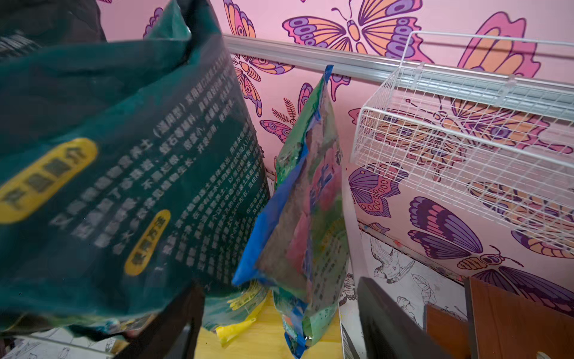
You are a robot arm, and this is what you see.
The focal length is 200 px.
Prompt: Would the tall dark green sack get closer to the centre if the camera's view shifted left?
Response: yes

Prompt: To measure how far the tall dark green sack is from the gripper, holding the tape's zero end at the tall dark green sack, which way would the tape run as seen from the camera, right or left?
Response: right

